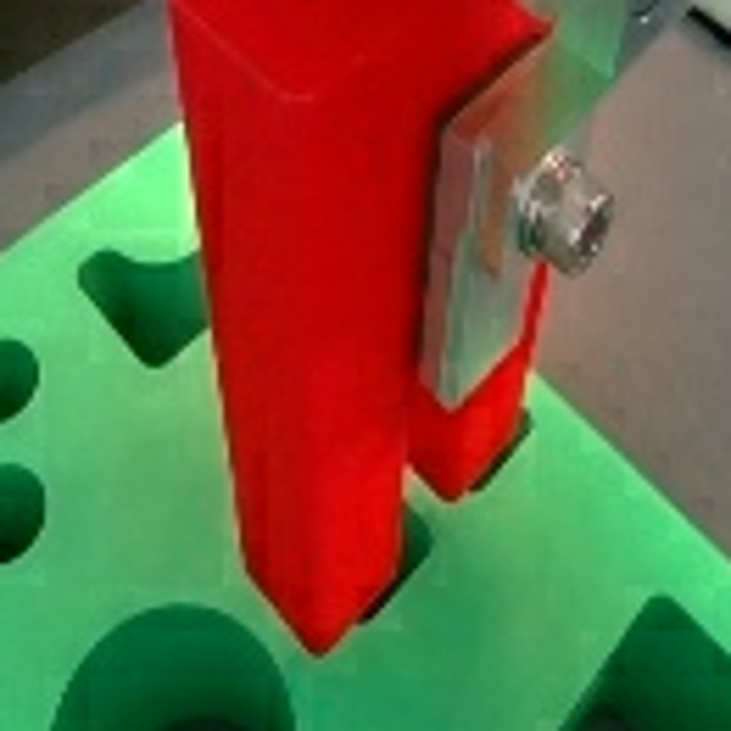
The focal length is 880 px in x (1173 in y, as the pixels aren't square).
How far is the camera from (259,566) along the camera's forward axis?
6.77 inches

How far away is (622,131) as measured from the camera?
363 mm

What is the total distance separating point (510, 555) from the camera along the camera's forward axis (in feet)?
0.678

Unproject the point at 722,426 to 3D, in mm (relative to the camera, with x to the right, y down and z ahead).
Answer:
(118, 16, 292)

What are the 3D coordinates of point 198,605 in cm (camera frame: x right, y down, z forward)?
(-3.8, 4.1, 19.5)

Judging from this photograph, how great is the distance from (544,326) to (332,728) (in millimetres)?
159

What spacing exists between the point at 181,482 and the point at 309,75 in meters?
0.124

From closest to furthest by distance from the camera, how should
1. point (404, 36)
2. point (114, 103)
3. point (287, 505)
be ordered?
point (404, 36) < point (287, 505) < point (114, 103)

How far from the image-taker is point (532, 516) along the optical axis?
21.2 cm

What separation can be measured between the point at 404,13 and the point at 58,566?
135mm

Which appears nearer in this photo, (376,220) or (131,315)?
(376,220)

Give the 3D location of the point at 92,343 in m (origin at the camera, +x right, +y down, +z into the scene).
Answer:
(-0.072, -0.004, 0.230)

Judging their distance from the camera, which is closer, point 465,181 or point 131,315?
point 465,181

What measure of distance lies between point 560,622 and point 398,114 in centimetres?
11.7

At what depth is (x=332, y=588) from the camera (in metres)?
0.163

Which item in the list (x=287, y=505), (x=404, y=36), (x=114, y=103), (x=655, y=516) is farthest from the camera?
(x=114, y=103)

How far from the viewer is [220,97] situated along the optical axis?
10.9 cm

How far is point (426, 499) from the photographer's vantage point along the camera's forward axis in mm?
213

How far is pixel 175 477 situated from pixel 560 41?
12.9cm

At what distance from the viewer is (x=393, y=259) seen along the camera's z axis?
0.126 m

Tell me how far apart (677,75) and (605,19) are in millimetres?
293

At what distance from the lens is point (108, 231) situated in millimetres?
251

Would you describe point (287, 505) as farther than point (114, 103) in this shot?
No
